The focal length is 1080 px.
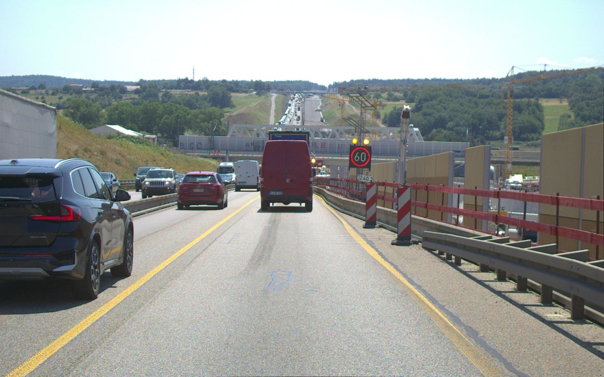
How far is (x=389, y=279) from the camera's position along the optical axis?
49.7 ft

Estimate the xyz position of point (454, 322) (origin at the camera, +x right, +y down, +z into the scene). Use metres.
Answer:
(1.54, 1.37, 10.76)

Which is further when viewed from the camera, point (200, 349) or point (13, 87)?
point (13, 87)

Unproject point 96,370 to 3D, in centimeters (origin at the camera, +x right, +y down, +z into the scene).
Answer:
(-153, 139, 810)

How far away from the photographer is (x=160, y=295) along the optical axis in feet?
42.1

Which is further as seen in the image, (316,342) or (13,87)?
(13,87)

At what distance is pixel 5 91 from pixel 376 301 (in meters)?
23.8

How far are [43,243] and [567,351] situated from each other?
17.3ft

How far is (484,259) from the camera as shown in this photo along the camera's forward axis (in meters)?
14.9

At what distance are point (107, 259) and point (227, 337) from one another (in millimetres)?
5328

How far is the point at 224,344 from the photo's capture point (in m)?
9.20

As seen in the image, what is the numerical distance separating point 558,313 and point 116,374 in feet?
17.8

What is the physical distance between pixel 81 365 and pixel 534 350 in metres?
3.77

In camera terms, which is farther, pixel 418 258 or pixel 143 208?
pixel 143 208

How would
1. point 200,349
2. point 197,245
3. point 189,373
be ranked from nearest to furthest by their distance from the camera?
point 189,373 < point 200,349 < point 197,245

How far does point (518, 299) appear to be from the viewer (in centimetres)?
1280

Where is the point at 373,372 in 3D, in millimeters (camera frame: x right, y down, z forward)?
(554, 1412, 8156)

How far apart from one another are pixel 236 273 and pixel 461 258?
464 cm

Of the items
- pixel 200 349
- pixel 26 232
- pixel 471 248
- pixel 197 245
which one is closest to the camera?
pixel 200 349

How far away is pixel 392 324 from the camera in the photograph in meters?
10.7

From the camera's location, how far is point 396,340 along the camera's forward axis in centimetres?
960

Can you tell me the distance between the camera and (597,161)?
28545 millimetres

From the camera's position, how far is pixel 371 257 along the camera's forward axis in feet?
61.4
